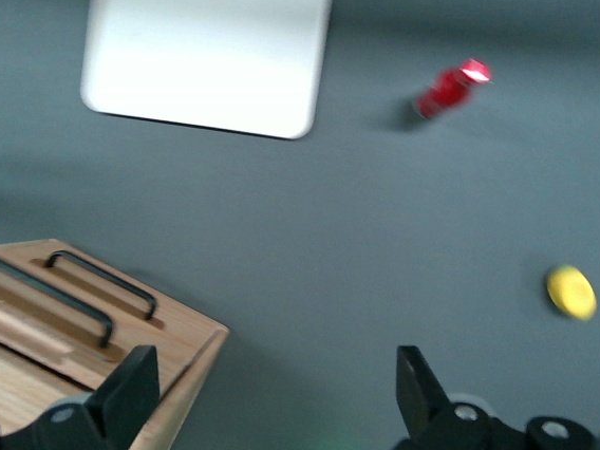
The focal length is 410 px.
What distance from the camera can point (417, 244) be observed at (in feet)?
2.247

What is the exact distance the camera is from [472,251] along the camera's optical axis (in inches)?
26.92

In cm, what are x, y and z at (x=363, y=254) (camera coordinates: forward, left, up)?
(68.8, -10.8, -4.9)

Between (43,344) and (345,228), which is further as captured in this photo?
(345,228)

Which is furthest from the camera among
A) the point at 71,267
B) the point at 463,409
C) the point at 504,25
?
the point at 504,25

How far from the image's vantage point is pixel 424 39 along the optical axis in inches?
25.99

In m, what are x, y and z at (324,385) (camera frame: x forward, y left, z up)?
(0.706, -0.043, -0.275)

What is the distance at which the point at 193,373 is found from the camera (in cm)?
48.1

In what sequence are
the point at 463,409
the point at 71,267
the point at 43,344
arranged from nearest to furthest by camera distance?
the point at 463,409 → the point at 43,344 → the point at 71,267

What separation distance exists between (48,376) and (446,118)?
0.636 meters

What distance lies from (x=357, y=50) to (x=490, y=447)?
0.667m

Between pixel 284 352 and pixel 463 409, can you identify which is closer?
pixel 463 409

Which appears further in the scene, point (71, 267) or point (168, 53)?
point (168, 53)

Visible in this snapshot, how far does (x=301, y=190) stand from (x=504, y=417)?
0.523 metres

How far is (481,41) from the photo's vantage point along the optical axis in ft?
2.161

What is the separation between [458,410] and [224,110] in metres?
0.645

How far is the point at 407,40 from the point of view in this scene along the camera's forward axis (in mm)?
661

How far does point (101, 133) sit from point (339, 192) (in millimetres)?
415

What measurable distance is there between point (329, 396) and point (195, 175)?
44.1cm

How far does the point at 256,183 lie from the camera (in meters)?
0.683

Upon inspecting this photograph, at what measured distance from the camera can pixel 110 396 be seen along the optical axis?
4.38 inches

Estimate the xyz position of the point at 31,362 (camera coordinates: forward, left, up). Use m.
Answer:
(0.339, 0.225, -0.115)

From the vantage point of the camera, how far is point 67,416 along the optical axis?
4.10 inches
